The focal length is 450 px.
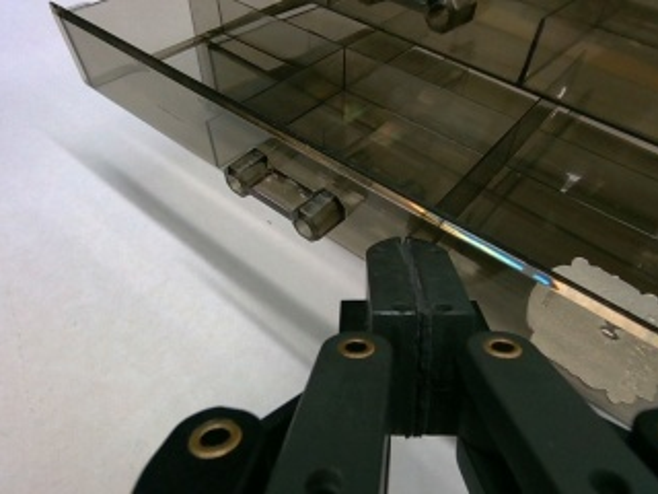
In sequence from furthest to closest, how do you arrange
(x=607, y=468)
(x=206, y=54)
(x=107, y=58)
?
(x=206, y=54) → (x=107, y=58) → (x=607, y=468)

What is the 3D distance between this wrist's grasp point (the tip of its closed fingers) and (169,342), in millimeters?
80

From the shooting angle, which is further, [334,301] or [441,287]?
[334,301]

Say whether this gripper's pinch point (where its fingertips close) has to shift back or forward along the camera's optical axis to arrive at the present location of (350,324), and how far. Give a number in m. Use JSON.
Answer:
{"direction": "back", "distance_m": 0.028}

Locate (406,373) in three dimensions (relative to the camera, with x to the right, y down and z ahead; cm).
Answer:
(1.3, 2.1, 7.4)

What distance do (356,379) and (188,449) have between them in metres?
0.02

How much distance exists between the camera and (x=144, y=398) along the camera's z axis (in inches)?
5.27

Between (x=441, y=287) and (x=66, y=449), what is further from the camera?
(x=66, y=449)

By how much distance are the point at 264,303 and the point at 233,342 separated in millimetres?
17

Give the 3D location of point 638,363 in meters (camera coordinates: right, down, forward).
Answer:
(0.051, 0.019, 0.069)

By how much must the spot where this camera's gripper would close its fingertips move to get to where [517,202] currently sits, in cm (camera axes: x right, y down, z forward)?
(6.0, -2.5, 6.7)

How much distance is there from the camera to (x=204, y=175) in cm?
20.1

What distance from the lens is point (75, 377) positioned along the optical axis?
13.8 cm

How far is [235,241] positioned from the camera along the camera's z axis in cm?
17.5

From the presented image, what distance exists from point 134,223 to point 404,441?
0.13 m

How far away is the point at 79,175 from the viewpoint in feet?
0.65

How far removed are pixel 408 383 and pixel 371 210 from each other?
3.9 cm

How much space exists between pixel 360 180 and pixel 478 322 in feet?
0.12

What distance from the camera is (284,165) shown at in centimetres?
11.5

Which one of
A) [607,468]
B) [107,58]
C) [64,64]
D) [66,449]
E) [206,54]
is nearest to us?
[607,468]

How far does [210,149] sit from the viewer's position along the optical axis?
0.480 feet

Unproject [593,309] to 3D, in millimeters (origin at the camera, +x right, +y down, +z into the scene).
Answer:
(44, 11, 71)

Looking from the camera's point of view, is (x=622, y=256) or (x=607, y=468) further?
(x=622, y=256)

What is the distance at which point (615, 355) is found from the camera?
72 millimetres

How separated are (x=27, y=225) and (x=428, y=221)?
16.2 cm

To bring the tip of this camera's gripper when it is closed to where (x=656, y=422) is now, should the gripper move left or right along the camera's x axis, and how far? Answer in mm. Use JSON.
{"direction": "right", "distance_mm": 22}

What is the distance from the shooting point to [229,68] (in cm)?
20.0
